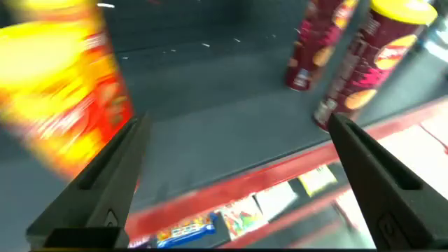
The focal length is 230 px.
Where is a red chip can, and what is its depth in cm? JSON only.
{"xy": [329, 13], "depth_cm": 36.3}
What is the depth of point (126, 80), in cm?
45.4
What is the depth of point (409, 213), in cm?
7.0
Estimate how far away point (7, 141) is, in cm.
33.7
